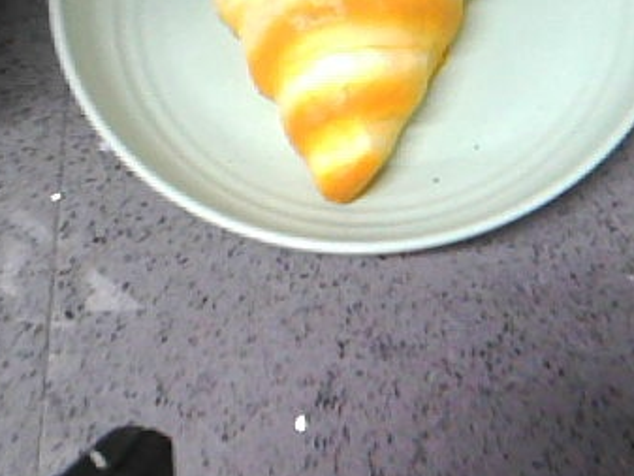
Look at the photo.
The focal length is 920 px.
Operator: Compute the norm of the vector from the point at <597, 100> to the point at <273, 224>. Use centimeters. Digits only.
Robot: 10.5
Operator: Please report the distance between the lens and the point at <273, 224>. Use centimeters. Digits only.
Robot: 26.8
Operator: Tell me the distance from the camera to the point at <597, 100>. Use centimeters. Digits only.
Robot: 27.7
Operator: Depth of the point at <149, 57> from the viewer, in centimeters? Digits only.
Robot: 30.6
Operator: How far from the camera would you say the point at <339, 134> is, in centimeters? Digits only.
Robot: 26.7
